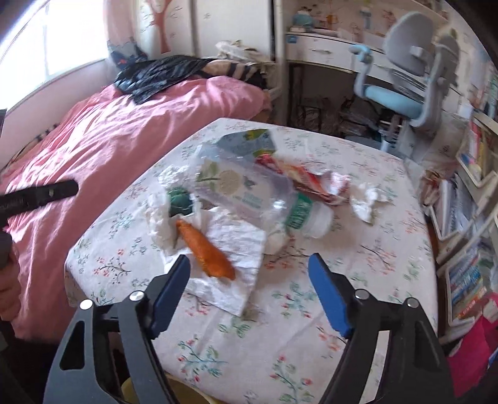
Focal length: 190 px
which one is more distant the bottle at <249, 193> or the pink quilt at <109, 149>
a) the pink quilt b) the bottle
a) the pink quilt
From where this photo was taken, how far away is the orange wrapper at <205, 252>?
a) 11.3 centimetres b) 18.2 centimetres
b) 18.2 centimetres
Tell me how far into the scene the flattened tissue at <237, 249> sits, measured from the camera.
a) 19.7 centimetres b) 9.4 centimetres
a) 19.7 centimetres
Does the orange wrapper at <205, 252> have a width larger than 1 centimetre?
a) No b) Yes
b) Yes
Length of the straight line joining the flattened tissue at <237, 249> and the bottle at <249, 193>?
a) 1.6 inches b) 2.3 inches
b) 2.3 inches
